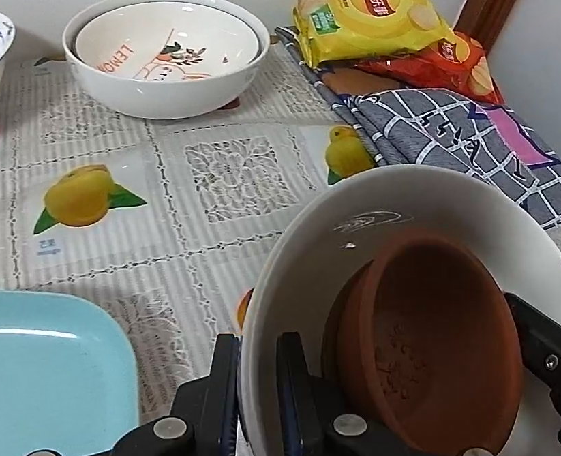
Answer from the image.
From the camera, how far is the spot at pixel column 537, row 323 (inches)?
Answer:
Approximately 4.8 in.
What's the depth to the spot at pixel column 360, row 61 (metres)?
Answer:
Approximately 0.482 m.
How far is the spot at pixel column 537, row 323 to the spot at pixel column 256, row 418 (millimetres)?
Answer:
Approximately 102 mm.
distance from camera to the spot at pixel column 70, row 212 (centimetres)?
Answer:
Approximately 28.2 cm.
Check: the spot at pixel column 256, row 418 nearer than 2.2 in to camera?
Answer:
No.
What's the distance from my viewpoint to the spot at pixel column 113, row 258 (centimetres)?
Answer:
Approximately 27.7 cm.
